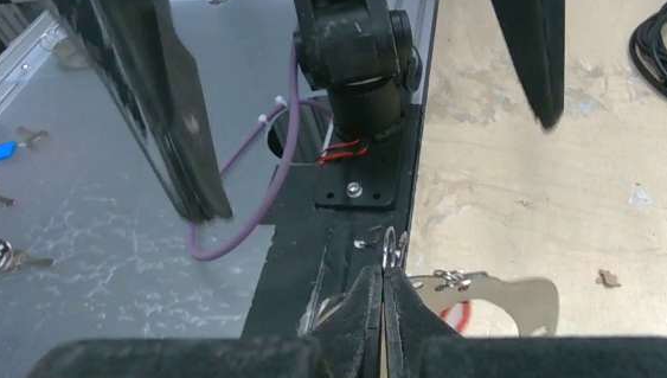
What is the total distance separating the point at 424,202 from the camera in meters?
0.430

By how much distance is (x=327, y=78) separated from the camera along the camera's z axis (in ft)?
1.292

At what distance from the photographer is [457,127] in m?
0.474

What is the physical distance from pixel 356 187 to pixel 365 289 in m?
0.323

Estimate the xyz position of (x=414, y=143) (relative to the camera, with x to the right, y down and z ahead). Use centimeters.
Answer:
(7.4, -4.1, 46.4)

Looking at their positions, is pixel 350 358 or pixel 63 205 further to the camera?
pixel 63 205

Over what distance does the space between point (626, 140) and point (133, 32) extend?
420 mm

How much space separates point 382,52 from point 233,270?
0.684ft

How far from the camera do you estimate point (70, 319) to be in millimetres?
437

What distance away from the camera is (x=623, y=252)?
1.165ft

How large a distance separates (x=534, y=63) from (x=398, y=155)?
0.335 m

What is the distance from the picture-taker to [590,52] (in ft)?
1.624

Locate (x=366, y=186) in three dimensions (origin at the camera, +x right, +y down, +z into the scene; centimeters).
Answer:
(2.9, -0.2, 44.0)

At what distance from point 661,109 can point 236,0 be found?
547 millimetres

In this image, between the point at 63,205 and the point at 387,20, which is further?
the point at 63,205

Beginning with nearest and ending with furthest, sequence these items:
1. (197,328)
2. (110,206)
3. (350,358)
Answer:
(350,358) < (197,328) < (110,206)

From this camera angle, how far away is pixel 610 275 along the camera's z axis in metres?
0.347

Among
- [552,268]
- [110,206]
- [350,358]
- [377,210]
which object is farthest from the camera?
[110,206]

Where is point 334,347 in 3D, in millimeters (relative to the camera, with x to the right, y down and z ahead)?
(0, 25, 83)

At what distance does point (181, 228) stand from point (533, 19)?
40.4 cm

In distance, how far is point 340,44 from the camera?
376 millimetres

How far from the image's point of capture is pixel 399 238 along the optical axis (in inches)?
16.06
